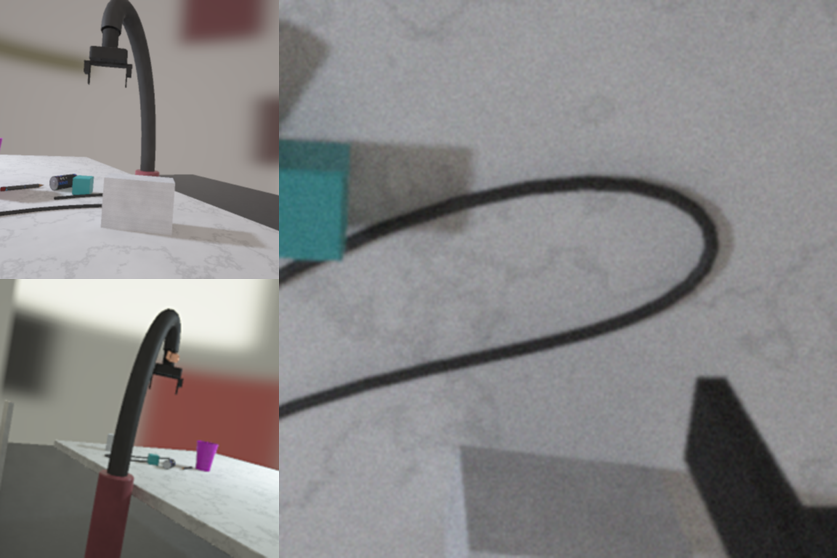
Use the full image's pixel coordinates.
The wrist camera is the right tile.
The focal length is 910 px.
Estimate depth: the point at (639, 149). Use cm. 38.8 centimetres, roughly.
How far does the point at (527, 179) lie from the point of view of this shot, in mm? I'd say 386 millimetres.
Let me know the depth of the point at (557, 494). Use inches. Estimated at 16.8 inches.
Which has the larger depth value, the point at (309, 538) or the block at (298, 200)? The point at (309, 538) is further away.
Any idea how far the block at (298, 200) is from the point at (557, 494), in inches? About 7.3 inches, straight-line.
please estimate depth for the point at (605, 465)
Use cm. 45.7 centimetres, roughly.
